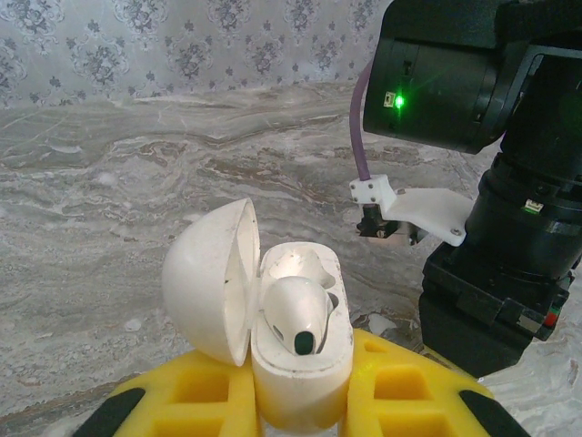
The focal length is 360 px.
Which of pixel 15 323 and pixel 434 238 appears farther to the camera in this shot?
pixel 434 238

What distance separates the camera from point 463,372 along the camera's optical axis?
0.222 meters

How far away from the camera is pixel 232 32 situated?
1.671ft

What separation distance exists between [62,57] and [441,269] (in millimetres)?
494

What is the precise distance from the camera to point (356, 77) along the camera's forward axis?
2.190 feet

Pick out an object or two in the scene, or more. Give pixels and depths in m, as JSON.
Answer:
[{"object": "white charging case", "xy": [306, 387], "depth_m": 0.062}]

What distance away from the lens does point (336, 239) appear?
13.16 inches

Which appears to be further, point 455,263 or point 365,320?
point 365,320

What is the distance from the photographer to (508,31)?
0.140 m

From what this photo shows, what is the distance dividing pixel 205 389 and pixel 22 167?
38.4 cm

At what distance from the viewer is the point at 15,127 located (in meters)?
0.391

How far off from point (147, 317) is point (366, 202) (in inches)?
6.80

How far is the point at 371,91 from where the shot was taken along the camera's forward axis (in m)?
0.166

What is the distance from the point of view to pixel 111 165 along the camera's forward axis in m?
0.368

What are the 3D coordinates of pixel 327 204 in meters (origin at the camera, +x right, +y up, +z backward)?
(0.033, 0.015, -0.370)

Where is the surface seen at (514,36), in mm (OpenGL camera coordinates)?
(87, 72, -140)

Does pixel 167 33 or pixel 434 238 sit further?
pixel 167 33

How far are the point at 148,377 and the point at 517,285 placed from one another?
0.606ft
